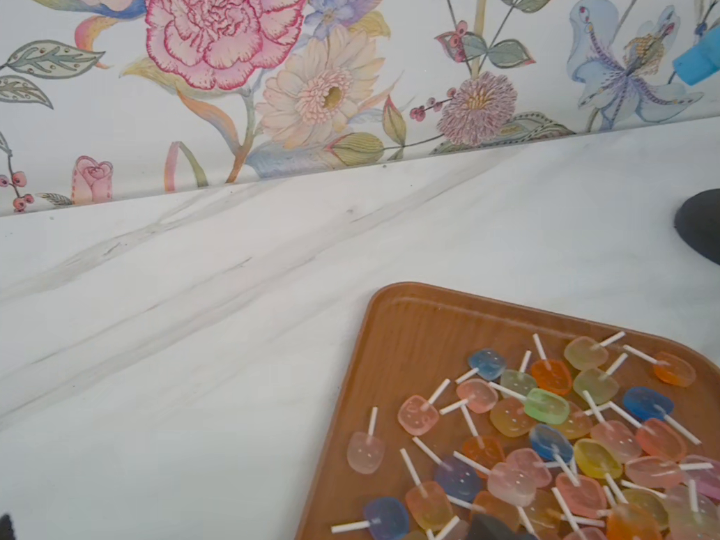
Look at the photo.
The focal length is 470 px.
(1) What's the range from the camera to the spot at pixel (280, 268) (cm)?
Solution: Approximately 40.8 cm.
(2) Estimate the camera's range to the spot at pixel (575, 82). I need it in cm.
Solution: Approximately 63.1 cm.
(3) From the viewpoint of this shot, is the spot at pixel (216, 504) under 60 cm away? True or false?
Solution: True.
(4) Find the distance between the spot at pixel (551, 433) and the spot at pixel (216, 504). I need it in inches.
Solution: Approximately 8.0 in.
